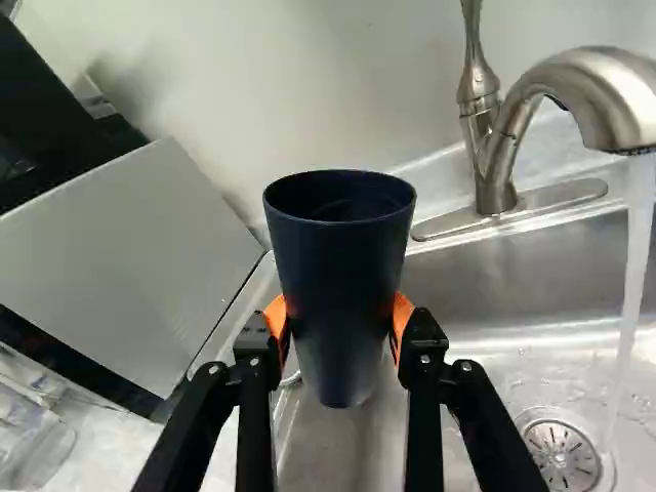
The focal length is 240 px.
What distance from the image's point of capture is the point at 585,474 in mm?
280

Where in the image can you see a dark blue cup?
(340, 271)

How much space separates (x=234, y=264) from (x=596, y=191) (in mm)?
592

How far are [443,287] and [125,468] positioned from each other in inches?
25.03

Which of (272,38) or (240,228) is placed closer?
(272,38)

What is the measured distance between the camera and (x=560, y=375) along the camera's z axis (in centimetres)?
35.7

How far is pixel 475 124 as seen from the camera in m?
0.296

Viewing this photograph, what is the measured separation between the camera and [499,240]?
351 millimetres

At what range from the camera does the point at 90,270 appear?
30.9cm

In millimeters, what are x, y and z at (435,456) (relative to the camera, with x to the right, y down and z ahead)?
(34, 70, 84)

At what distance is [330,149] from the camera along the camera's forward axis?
47.4cm

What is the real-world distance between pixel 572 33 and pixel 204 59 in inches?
21.93

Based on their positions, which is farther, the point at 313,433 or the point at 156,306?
the point at 156,306

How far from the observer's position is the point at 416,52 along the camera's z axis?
356 mm

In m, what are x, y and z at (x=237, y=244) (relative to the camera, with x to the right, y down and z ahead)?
(-0.212, -0.026, 0.521)

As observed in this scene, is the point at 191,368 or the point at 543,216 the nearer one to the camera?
the point at 543,216

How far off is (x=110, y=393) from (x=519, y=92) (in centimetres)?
54.7

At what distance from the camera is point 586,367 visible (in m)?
0.346
